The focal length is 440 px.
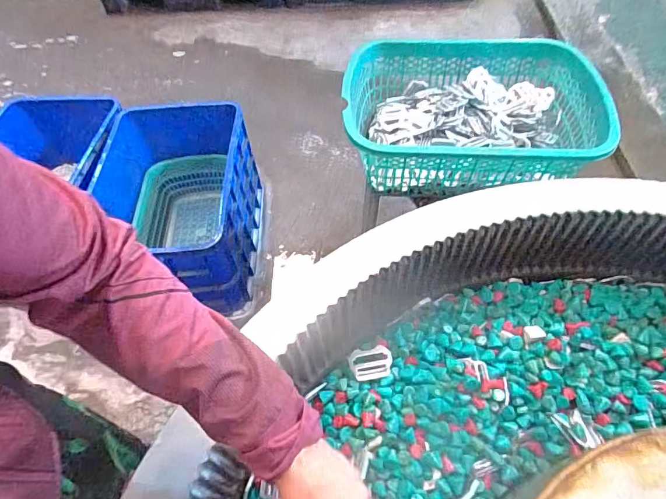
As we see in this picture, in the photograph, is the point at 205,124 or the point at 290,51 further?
the point at 290,51

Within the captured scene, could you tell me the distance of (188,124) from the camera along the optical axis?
1.537m

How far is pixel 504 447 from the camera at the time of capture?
54.8cm

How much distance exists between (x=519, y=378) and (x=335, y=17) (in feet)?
7.877

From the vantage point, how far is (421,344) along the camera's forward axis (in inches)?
24.03

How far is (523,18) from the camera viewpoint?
233.7cm

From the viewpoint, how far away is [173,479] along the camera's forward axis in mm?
414

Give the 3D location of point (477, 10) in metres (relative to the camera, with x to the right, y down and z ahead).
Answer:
(0.793, -1.307, 2.414)

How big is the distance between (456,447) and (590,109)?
2.102ft

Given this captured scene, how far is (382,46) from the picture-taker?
0.882 meters

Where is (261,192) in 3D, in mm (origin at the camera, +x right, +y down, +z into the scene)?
(-287, -231, 1771)

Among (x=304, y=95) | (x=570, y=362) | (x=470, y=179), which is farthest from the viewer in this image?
(x=304, y=95)

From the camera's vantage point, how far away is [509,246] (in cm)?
61.1

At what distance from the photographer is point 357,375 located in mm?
588

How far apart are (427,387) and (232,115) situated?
3.993 ft

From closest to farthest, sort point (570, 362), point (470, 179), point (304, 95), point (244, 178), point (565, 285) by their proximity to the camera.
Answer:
point (570, 362) < point (565, 285) < point (470, 179) < point (244, 178) < point (304, 95)

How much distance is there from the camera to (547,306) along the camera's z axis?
631mm

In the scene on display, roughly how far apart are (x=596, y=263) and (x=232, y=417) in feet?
1.882

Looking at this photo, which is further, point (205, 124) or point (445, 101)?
point (205, 124)

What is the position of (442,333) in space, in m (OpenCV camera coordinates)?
(0.153, 0.118, 0.619)

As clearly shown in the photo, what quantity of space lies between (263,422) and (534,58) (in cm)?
86.3

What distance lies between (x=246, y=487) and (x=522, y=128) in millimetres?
753

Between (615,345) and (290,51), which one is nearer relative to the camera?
(615,345)
